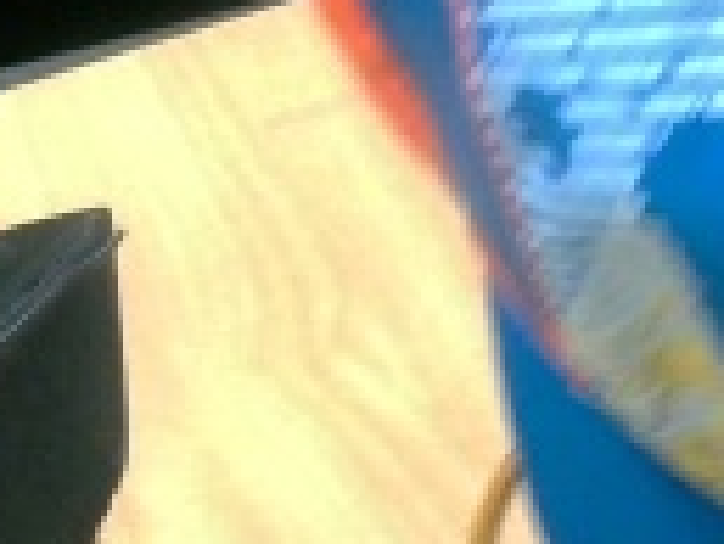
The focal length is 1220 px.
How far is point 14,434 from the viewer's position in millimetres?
78

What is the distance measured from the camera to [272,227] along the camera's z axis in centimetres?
42.6

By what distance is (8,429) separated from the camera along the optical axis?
7.7 centimetres

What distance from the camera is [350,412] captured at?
1.185ft

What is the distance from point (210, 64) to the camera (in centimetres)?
50.6

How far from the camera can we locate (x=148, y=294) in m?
0.409

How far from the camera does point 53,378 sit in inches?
3.27

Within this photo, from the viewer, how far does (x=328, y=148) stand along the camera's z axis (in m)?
0.454

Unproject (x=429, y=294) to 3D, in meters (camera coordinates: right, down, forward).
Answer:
(0.023, 0.007, 0.392)

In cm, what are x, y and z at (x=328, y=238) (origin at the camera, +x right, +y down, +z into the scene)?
(-1.0, -1.2, 41.8)

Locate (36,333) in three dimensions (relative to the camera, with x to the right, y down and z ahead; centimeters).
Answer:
(-2.0, 0.4, 8.0)

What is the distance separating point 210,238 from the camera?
0.425 meters

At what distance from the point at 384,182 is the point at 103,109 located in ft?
0.414
